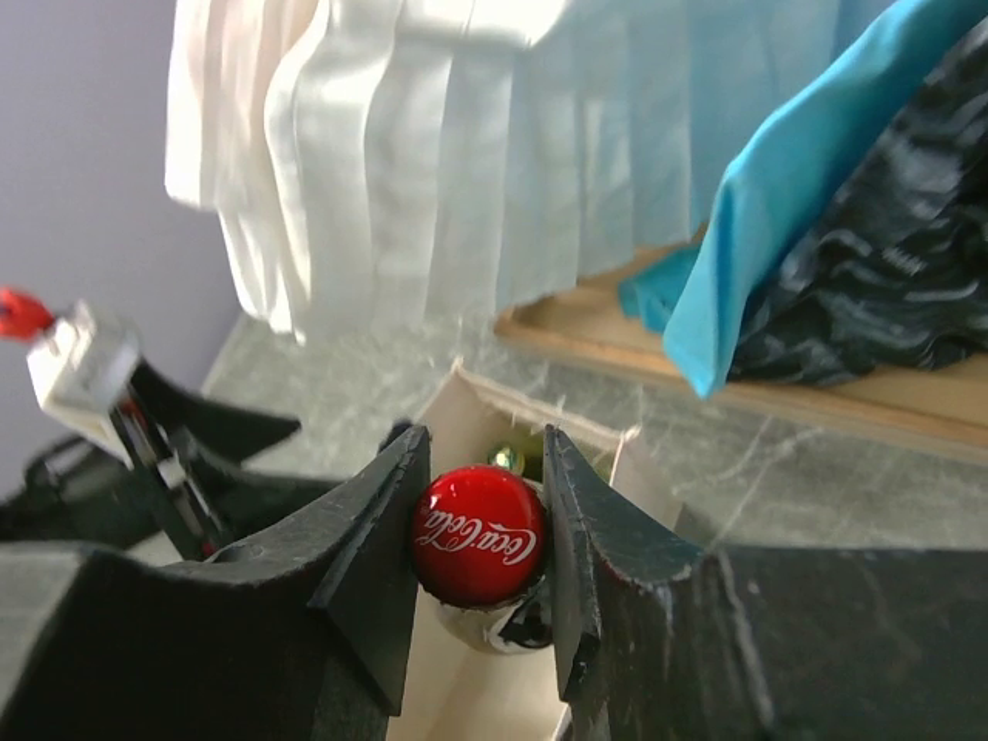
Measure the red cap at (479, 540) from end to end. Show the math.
True size ≈ 2.6 cm
Edge pixels: (479, 466), (479, 607)
Apparent size = 607 − 466 = 141 px
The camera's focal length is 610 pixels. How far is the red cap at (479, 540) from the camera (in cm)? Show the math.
Depth = focal length × true size ÷ apparent size = 610 × 2.6 ÷ 141 = 11.2 cm
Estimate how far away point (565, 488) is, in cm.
10.6
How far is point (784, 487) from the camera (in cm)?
57.1
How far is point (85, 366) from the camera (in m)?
0.272
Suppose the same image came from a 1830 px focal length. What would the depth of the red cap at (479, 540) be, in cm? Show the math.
Depth = focal length × true size ÷ apparent size = 1830 × 2.6 ÷ 141 = 33.7 cm
